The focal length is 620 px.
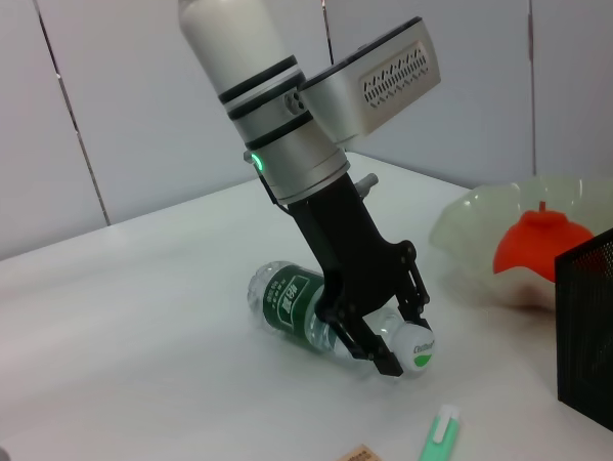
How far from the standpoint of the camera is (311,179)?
1.274ft

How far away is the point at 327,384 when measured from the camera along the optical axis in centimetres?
48.1

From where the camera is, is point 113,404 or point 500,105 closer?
point 113,404

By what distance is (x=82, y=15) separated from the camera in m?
0.808

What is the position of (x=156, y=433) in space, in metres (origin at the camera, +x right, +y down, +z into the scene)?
(-0.111, 0.151, 0.465)

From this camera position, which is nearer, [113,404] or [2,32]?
[113,404]

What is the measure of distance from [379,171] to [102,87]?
407 millimetres

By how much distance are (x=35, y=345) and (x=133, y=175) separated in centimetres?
34.5

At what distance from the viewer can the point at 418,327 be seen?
0.448 meters

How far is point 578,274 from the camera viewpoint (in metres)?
0.364

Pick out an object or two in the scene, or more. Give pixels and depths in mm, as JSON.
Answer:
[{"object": "bottle", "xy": [292, 303], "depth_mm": 503}]

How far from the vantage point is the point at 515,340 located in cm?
49.3

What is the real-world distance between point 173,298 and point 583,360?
0.418 meters

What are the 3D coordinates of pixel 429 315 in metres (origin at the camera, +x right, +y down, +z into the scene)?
(0.109, 0.075, 0.548)

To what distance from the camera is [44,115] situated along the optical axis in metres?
0.826

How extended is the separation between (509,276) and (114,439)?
1.066ft

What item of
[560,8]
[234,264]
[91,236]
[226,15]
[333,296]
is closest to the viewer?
[226,15]

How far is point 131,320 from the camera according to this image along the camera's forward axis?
635mm
